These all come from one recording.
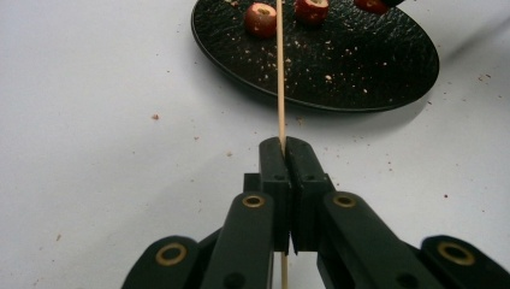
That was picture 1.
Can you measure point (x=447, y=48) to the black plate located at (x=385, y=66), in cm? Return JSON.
{"value_cm": 11.2}

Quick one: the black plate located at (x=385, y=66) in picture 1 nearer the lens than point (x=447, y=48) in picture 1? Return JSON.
{"value": true}

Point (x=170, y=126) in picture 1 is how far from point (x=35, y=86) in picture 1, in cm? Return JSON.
{"value_cm": 10.0}

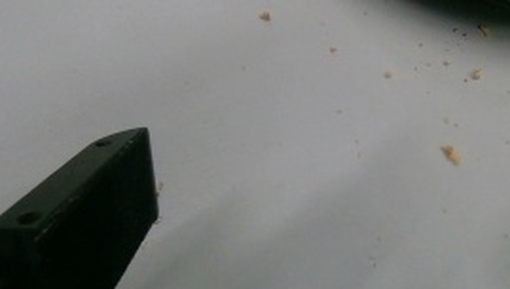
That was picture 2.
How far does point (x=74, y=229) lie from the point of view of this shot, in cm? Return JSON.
{"value_cm": 6.9}

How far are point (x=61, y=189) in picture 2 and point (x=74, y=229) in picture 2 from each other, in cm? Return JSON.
{"value_cm": 0.7}

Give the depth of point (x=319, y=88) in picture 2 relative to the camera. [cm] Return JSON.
{"value_cm": 15.3}

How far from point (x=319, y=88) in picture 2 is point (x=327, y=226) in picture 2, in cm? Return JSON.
{"value_cm": 5.4}

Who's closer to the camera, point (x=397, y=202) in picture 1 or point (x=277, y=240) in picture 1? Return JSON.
{"value": "point (x=277, y=240) in picture 1"}

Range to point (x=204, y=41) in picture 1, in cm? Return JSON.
{"value_cm": 19.1}

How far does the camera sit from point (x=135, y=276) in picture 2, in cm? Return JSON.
{"value_cm": 11.9}

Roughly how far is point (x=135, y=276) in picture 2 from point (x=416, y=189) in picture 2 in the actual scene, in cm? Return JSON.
{"value_cm": 9.0}

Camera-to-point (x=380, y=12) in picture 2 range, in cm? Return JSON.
{"value_cm": 17.5}

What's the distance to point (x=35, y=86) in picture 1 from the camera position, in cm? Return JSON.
{"value_cm": 17.7}

